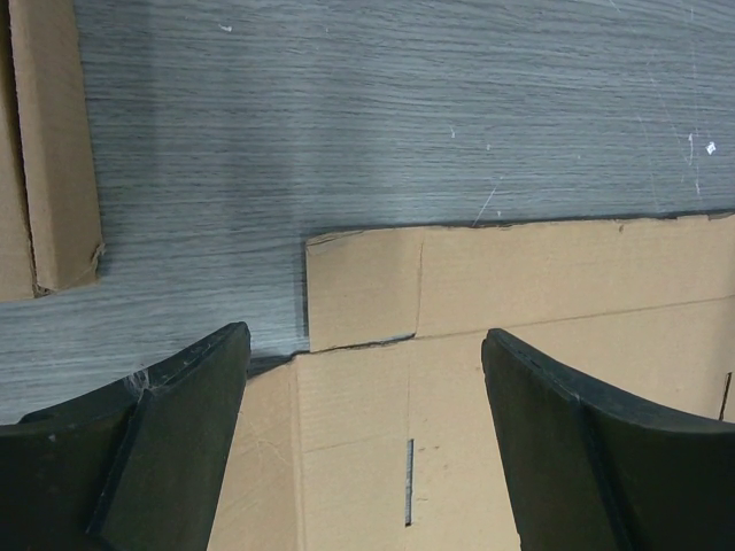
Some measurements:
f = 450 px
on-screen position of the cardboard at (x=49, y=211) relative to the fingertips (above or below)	above
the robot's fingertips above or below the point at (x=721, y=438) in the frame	above
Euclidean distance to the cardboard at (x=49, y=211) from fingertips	9.6 cm
